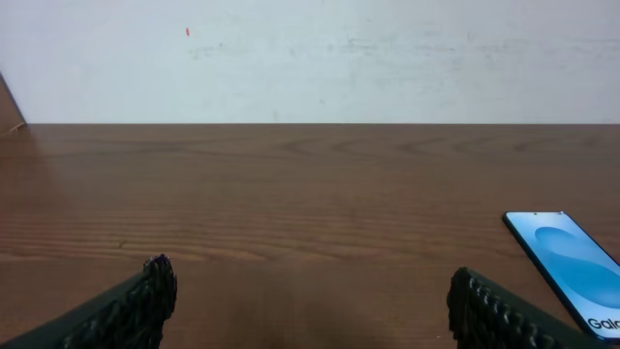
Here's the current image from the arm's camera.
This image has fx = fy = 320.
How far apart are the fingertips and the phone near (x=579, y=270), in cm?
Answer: 33 cm
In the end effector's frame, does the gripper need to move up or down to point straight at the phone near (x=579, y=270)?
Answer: down
